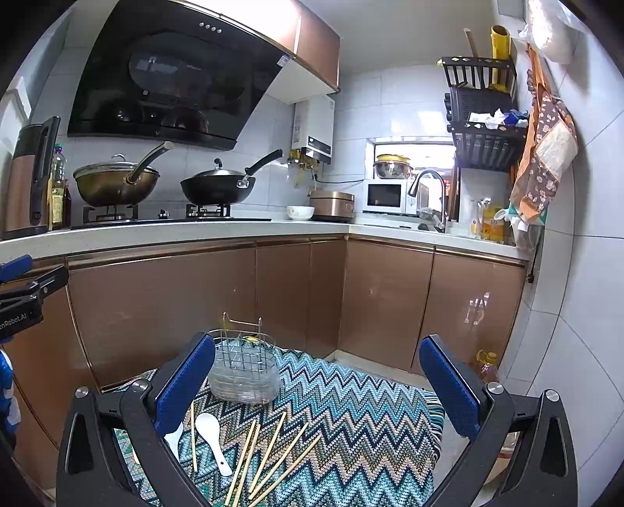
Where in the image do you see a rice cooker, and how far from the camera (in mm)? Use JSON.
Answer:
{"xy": [332, 205], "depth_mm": 1570}

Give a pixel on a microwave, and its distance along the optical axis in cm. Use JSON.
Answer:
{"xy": [388, 196], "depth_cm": 159.6}

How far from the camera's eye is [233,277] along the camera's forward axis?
688 mm

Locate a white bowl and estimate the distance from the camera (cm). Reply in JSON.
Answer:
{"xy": [300, 213], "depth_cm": 149.0}

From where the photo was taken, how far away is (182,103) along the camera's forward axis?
72.3cm

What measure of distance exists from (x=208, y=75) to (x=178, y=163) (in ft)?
1.498

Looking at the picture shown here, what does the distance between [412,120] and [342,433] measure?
1.862 meters

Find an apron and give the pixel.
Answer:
[546, 152]

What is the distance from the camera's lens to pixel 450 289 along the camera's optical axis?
3.157 ft

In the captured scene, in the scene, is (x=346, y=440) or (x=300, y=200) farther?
(x=300, y=200)

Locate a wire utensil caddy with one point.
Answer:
[244, 367]

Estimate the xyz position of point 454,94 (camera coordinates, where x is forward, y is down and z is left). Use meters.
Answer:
(0.847, -0.879, -0.701)

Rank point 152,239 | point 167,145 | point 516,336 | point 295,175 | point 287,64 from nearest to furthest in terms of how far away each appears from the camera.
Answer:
point 167,145 → point 152,239 → point 516,336 → point 287,64 → point 295,175

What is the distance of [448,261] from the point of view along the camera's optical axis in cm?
95.5

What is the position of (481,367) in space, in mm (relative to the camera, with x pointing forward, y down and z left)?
(808, 447, -720)

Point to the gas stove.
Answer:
(156,220)

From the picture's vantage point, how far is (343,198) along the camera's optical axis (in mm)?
1584

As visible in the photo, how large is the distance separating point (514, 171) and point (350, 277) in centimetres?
108.1

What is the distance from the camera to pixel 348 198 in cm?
160.8

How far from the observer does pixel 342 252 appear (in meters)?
1.222

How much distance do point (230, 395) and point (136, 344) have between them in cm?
28.7

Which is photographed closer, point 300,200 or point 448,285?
point 448,285

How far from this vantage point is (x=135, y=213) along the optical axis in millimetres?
648
